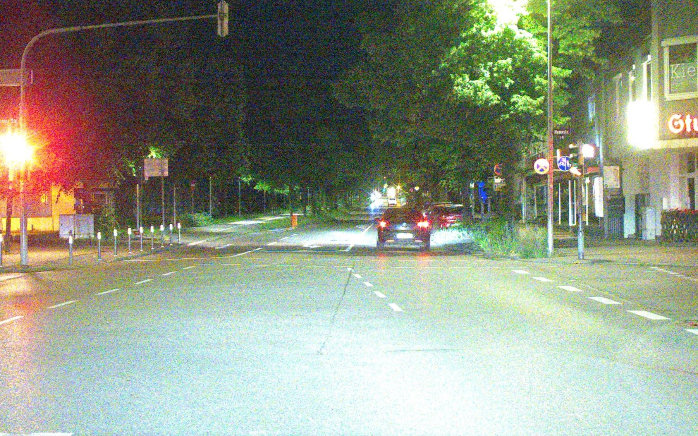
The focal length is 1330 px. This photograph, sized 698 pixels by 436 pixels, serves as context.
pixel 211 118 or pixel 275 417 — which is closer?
pixel 275 417

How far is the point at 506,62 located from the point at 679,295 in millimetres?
17427

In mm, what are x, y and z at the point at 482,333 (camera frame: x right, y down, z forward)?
(1579, 1359, 15757)

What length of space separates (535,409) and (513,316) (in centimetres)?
830

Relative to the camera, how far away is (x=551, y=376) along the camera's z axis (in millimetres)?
11732

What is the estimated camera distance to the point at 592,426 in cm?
915

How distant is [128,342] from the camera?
46.6ft

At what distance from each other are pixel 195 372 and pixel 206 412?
2.32 metres

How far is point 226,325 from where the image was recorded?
53.6ft

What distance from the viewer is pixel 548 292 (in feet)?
76.0

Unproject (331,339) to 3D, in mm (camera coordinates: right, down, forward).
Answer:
(-195, 1344, 14789)

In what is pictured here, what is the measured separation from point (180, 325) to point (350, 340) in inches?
103

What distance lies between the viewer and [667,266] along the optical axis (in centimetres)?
3119

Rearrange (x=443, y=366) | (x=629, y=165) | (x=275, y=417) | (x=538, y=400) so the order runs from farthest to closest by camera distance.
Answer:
(x=629, y=165)
(x=443, y=366)
(x=538, y=400)
(x=275, y=417)

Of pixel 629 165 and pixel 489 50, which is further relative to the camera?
pixel 629 165

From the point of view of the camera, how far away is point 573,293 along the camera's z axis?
23148 mm

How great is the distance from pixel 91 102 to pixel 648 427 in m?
50.4

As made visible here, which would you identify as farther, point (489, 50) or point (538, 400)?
point (489, 50)

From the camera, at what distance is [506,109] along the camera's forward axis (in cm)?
3977

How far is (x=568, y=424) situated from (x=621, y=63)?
143 ft

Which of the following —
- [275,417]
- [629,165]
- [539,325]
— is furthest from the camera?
[629,165]

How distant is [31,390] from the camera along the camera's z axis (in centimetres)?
1056

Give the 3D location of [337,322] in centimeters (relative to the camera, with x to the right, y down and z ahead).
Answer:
(-14, 133, 1697)
